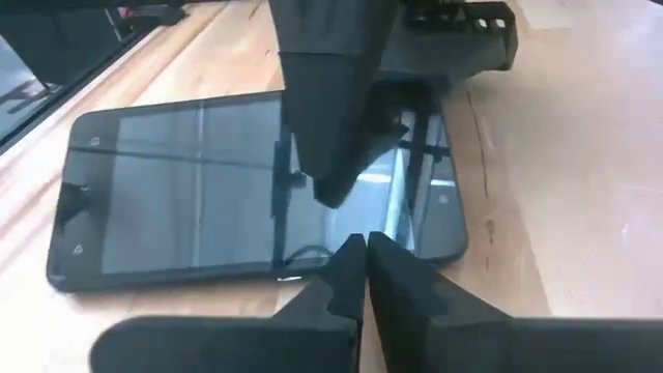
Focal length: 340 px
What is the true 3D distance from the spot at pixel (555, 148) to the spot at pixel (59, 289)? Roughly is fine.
about 211mm
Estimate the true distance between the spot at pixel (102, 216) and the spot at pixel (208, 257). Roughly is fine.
about 51mm
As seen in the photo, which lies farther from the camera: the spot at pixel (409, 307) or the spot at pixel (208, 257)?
the spot at pixel (208, 257)
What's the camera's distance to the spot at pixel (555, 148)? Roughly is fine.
about 151mm
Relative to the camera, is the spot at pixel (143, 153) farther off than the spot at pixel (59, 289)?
yep
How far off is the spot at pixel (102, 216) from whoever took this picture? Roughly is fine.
about 132mm
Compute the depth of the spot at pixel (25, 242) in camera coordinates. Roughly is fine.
about 144mm
